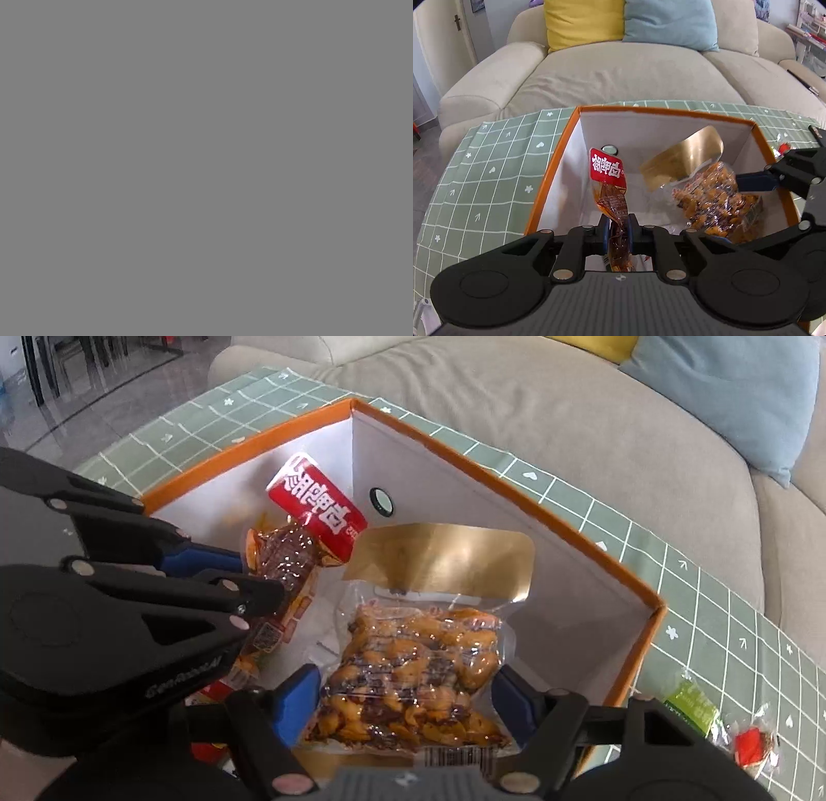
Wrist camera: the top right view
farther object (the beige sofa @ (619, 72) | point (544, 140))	beige sofa @ (619, 72)
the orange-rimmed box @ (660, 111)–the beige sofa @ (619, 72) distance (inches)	14.7
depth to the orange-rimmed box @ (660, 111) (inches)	7.7
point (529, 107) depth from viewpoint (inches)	17.1
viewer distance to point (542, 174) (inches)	11.2
